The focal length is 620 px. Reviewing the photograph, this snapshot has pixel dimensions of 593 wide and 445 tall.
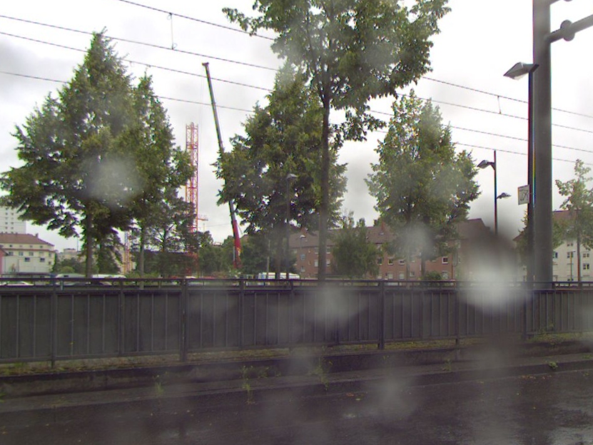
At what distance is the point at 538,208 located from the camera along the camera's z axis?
439 inches

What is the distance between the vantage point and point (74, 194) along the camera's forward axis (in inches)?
1149

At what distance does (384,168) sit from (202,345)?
1601 centimetres

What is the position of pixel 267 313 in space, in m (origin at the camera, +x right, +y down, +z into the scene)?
(-0.36, 1.12, 7.86)

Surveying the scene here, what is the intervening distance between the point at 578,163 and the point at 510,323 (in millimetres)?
21403

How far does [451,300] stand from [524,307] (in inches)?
62.8

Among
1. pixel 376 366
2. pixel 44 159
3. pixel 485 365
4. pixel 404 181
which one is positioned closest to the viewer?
pixel 376 366

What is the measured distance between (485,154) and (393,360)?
20444mm

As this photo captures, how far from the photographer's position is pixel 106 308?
7027 mm

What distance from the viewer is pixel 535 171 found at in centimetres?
1130

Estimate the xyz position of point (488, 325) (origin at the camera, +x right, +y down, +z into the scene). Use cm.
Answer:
(306, 157, 958)

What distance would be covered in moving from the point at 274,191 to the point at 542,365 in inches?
936

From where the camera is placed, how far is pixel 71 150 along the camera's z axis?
91.9ft

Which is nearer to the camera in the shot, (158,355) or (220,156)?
(158,355)

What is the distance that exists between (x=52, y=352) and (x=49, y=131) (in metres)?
24.6

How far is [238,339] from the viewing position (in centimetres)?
776

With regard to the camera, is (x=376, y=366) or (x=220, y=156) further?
(x=220, y=156)

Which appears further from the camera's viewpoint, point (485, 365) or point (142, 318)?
point (485, 365)

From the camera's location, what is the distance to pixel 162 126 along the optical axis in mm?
19268

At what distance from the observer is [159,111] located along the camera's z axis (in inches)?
771

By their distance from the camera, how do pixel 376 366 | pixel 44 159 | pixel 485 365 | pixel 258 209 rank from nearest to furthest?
pixel 376 366 → pixel 485 365 → pixel 44 159 → pixel 258 209

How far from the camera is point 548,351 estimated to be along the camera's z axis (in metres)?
9.19

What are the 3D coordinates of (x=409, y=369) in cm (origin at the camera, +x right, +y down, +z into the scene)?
(150, 188, 803)
